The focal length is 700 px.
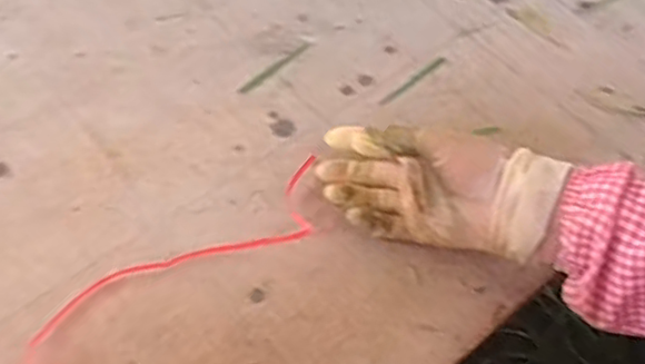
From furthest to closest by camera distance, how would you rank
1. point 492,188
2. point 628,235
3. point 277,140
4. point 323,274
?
point 277,140, point 323,274, point 492,188, point 628,235

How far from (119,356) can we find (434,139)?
9.39 inches

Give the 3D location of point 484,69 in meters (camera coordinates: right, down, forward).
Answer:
(0.135, -0.093, 0.582)

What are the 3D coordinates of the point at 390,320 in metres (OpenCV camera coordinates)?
(0.045, 0.091, 0.458)

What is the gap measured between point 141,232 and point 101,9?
23.2 centimetres

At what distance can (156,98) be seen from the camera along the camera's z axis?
0.571m

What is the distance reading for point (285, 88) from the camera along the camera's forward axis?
1.886 ft

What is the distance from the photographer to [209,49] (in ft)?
1.978

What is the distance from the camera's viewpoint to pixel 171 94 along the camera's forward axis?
1.879 feet

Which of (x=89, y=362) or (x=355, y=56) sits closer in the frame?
(x=89, y=362)

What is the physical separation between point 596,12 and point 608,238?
310 millimetres

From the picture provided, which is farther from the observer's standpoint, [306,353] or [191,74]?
[191,74]

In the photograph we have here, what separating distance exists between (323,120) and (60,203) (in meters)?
0.201

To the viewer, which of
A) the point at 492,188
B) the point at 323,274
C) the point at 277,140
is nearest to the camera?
the point at 492,188

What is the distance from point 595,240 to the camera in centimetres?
38.6

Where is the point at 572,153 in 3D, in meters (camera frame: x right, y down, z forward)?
(0.196, -0.023, 0.541)

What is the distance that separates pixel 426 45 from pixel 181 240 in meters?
0.264

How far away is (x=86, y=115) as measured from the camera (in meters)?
0.560

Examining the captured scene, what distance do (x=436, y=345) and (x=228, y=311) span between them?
0.138 metres

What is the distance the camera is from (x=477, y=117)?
56.1 cm

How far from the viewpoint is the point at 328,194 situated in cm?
48.7

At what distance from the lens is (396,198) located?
1.602ft

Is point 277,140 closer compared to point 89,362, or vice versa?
point 89,362
